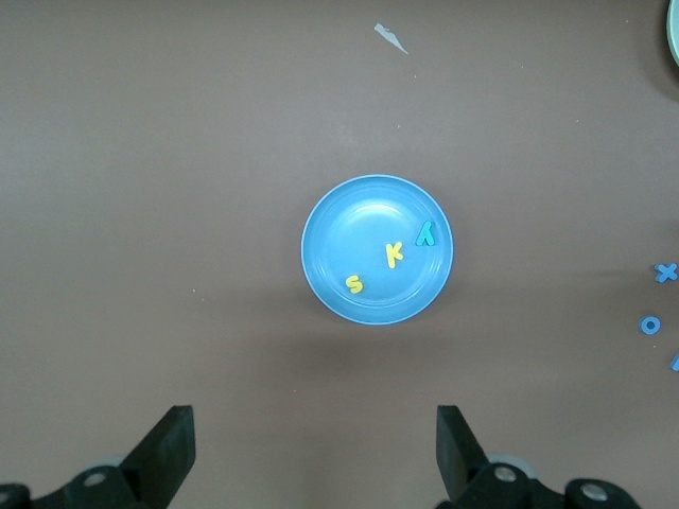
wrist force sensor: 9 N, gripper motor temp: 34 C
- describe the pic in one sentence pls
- A blue plate holding a yellow K, a yellow S and a teal A sits on a grey-brown surface, with a few blue pieces off to the right and black gripper fingers at the bottom.
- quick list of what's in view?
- blue plate, small letters, blue pieces, pale scrap, teal rim, gripper fingers
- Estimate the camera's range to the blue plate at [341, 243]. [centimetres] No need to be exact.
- Measured from the camera, the blue plate at [341, 243] is 55 centimeters away.
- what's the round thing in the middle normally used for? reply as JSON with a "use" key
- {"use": "serving or holding food"}
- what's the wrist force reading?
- The wrist force sensor reads 9 N.
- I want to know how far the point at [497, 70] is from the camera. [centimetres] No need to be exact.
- The camera's distance to the point at [497, 70] comes out to 52 centimeters.
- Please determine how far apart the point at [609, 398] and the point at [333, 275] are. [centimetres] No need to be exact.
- The segment joining the point at [609, 398] and the point at [333, 275] has a length of 43 centimeters.
